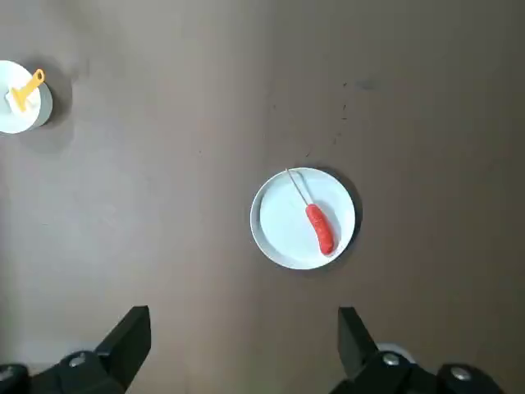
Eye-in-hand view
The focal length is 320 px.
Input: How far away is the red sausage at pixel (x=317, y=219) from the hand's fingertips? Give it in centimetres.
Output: 40.2
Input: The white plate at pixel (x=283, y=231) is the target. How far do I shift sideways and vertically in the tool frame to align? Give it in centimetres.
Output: 4.3 to the right and 5.5 down
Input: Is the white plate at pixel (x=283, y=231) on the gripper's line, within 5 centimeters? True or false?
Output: False
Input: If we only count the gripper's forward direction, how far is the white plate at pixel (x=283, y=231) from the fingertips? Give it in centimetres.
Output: 41.9
